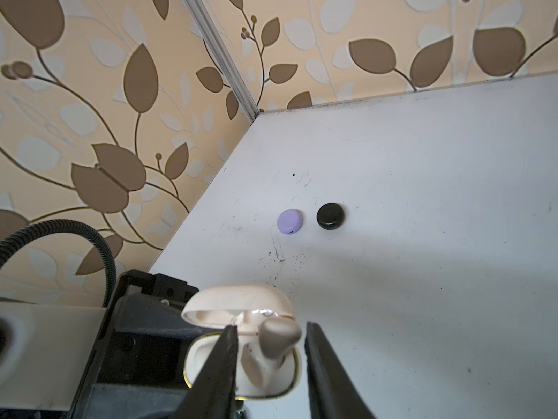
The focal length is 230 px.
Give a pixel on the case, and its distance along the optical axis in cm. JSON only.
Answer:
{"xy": [290, 374], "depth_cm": 10.6}

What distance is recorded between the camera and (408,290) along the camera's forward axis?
1.048 ft

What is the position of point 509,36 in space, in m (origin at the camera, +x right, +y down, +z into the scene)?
(0.407, -0.289, 0.423)

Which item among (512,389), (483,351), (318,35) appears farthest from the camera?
(318,35)

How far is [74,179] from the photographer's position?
0.490m

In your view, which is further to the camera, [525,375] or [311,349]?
[525,375]

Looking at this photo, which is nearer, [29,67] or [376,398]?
[376,398]

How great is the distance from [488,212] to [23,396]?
473 millimetres

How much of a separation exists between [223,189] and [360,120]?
0.384 metres

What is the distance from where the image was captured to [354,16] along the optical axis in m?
0.502

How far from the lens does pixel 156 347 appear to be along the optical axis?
15.6 cm

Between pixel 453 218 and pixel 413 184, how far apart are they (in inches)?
3.22

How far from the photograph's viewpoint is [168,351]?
0.162 m

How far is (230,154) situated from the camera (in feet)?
2.685

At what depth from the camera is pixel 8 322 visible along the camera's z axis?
0.101m

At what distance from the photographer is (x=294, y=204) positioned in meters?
0.494

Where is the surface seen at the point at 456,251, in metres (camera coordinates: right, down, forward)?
(0.234, 0.052, 0.322)

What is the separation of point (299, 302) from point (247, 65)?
0.672 meters
